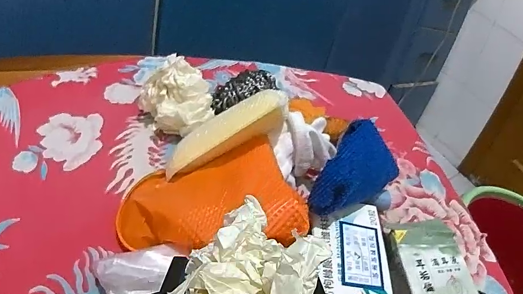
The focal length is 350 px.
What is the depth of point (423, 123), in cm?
145.1
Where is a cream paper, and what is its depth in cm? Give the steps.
Position in the image: (176, 97)
Endpoints: (152, 117), (202, 76)
Size in the image = √((202 - 152)² + (117 - 76)²) = 65 px
Real size ≈ 4.9 cm
Depth = focal length × real size / size in the image = 350 × 4.9 / 65 = 26.4 cm
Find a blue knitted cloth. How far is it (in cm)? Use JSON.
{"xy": [364, 166], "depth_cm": 19.7}
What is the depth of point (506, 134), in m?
1.11
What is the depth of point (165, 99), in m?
0.26
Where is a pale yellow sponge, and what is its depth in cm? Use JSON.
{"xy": [258, 115], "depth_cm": 20.5}
